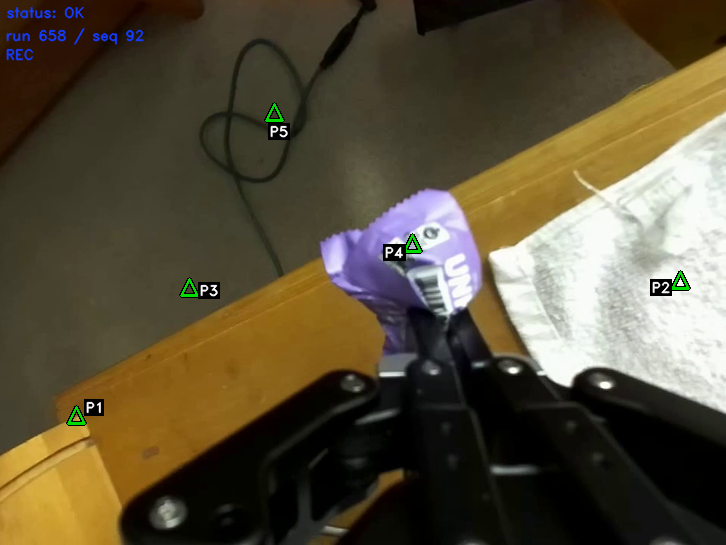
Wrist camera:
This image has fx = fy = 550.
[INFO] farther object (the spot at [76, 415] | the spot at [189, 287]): The spot at [189, 287].
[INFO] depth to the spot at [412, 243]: 0.147 m.
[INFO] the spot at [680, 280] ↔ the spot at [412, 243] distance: 0.129 m.
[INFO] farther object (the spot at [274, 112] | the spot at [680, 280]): The spot at [274, 112].
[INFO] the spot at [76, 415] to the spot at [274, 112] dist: 0.936 m.
